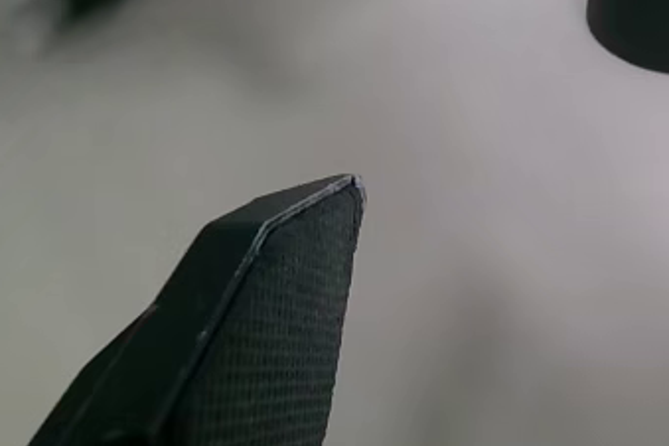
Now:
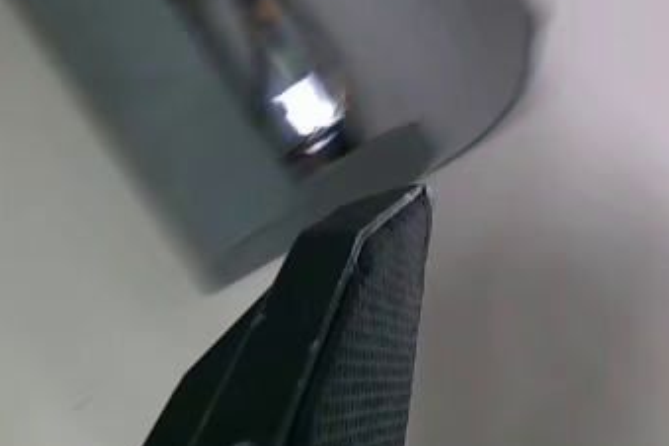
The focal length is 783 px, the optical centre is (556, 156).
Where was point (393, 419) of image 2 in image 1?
on the gripper
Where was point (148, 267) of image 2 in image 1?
out of view
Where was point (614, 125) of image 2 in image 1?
out of view
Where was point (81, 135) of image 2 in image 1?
out of view
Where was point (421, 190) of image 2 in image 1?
on the gripper
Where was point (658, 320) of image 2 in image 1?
out of view
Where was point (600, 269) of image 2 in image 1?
out of view
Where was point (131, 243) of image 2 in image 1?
out of view
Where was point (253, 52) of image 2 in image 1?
out of view
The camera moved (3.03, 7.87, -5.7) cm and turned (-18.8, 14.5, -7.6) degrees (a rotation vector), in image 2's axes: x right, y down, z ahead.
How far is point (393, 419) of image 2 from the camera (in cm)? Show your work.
Same point in image 1: it moves with the camera, so can't triangulate
Depth by eye ≈ 8.2 cm
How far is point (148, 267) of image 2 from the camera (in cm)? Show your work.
Same point in image 1: out of view, so can't triangulate
Depth by eye ≈ 15.4 cm
